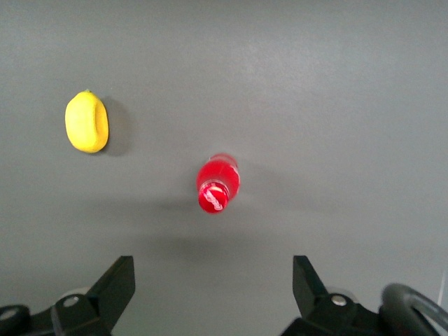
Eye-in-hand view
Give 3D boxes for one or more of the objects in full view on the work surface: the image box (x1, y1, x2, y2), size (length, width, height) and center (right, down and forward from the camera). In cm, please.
- yellow lemon: [65, 90, 108, 153]; [8.2, 4.3, 4.9]; [-19.0, -6.5, 38.5] cm

